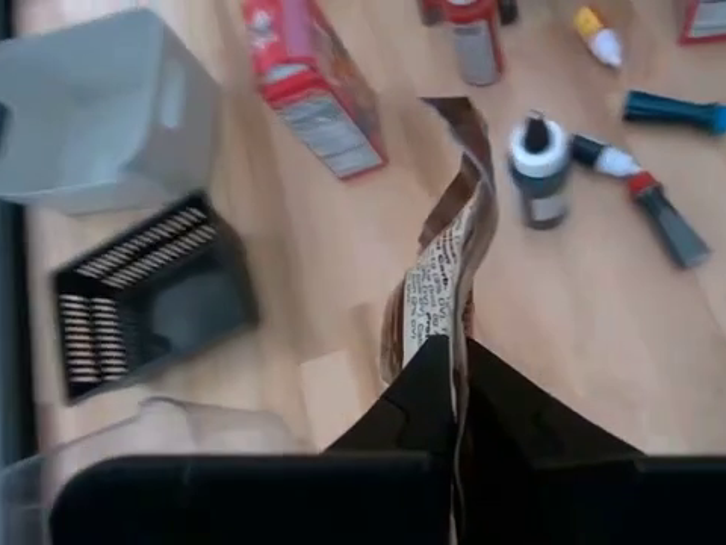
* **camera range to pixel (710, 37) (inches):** 12
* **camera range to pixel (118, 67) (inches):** 19
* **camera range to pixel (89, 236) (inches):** 19
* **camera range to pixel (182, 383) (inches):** 16
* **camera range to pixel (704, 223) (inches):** 11
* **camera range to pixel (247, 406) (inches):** 15
